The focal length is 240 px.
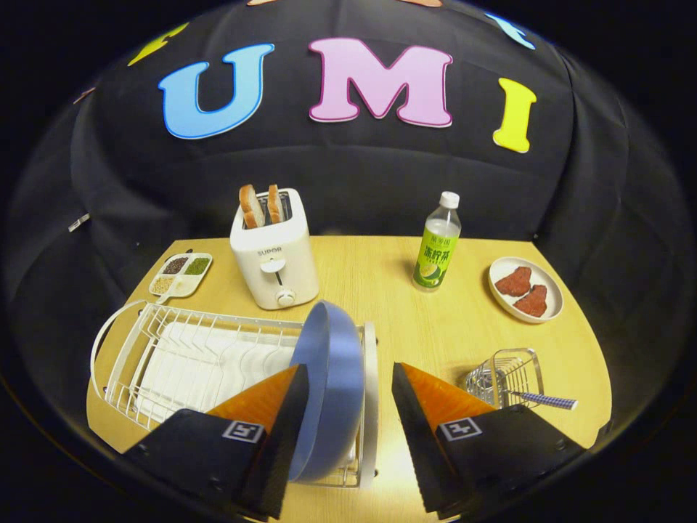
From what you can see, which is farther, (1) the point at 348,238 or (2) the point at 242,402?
(1) the point at 348,238

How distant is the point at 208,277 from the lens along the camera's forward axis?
465 mm

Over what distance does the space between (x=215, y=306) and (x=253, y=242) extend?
0.20m

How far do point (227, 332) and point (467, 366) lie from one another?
394 mm

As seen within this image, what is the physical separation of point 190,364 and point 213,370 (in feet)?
0.15

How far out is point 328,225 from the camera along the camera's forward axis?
64.1 centimetres

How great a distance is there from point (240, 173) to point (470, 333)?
640mm

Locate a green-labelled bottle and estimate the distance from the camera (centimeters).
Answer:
(438, 243), 36.6 centimeters

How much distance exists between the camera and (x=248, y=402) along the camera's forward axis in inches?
3.36

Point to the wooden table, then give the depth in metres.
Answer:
(390,290), 0.454 metres

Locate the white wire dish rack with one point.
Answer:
[173, 356]

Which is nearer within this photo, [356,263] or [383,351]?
[383,351]

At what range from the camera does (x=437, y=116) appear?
44.8 cm

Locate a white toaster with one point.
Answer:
(273, 258)

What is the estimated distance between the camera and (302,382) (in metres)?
0.12

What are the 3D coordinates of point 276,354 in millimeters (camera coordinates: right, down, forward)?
(-109, 159, 320)

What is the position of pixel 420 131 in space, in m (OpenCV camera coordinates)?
(0.171, -0.367, 0.478)

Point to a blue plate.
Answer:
(331, 378)

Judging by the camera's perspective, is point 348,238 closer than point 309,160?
No

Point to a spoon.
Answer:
(539,399)

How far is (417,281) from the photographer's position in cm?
44.4

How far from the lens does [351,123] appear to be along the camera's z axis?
45.5 cm

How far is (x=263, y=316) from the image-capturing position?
1.273 feet
